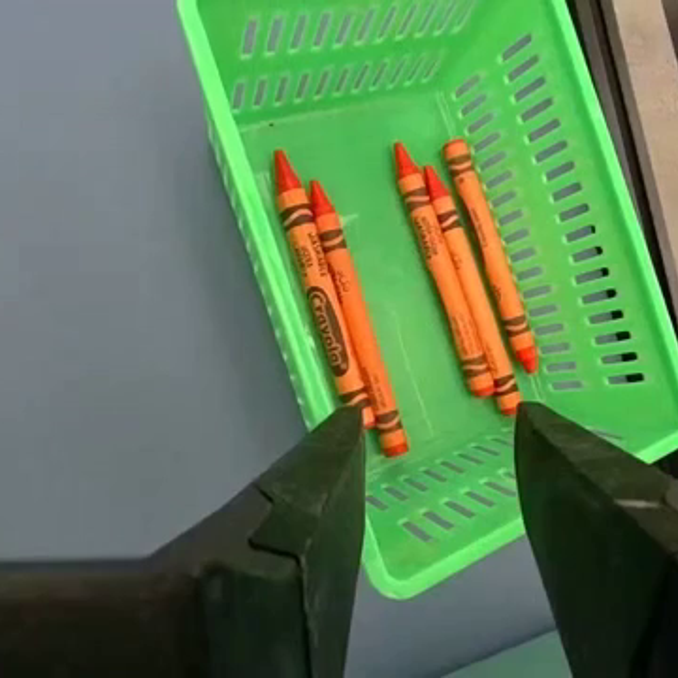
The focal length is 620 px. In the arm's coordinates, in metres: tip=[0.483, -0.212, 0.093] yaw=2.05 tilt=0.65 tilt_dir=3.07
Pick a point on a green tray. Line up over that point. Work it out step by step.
Green tray: at (336, 76)
Going straight down, the gripper lands at: (303, 446)
Gap right in the picture: about 0.000 m
Gap up in the picture: about 0.114 m
Picture right, in the arm's axes = (cos(yaw), sin(yaw)) = (cos(2.05), sin(2.05)) = (-0.461, 0.887)
Picture up, in the arm's axes = (-sin(yaw), cos(yaw)) = (-0.887, -0.461)
Move = gap right * picture right + gap up * picture up = 0.000 * (-0.461, 0.887) + 0.114 * (-0.887, -0.461) = (-0.101, -0.053) m
Target = tip + move = (0.483, -0.212) + (-0.101, -0.053) = (0.382, -0.265) m
Distance to move = sqrt((-0.101)^2 + (-0.053)^2) = 0.114 m
Lined up already (within 0.02 m)? 0.114 >= 0.02, so no
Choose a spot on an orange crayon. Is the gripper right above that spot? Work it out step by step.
Orange crayon: at (458, 157)
Going straight down, the gripper lands at: (303, 446)
Gap right in the picture: about 0.049 m
Gap up in the picture: about 0.101 m
Picture right, in the arm's axes = (cos(yaw), sin(yaw)) = (cos(2.05), sin(2.05)) = (-0.461, 0.887)
Picture up, in the arm's axes = (-sin(yaw), cos(yaw)) = (-0.887, -0.461)
Move = gap right * picture right + gap up * picture up = 0.049 * (-0.461, 0.887) + 0.101 * (-0.887, -0.461) = (-0.112, -0.003) m
Target = tip + move = (0.483, -0.212) + (-0.112, -0.003) = (0.371, -0.215) m
Distance to move = sqrt((-0.112)^2 + (-0.003)^2) = 0.112 m
Lined up (within 0.02 m)? 0.112 >= 0.02, so no
